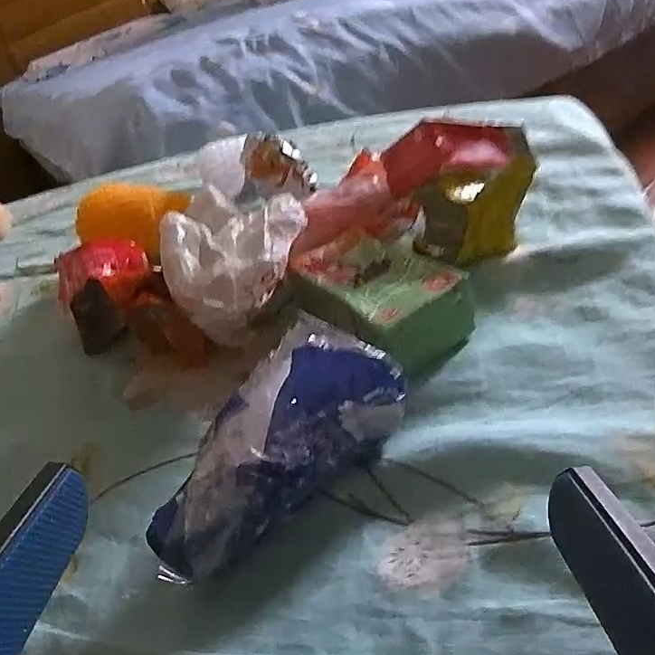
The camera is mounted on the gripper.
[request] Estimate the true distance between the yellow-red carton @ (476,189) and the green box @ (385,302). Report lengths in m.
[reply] 0.083m
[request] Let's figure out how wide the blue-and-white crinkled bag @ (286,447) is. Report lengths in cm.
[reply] 4.3cm
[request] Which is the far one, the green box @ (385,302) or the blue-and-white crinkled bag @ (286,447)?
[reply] the green box
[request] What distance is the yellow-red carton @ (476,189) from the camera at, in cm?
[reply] 26.9cm
